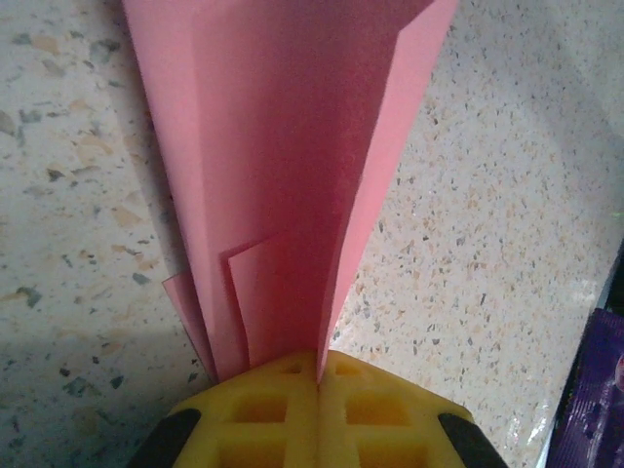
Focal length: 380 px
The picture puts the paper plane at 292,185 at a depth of 91 mm.
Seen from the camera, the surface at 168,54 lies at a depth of 70 mm.
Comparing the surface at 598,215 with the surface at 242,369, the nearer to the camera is the surface at 242,369.
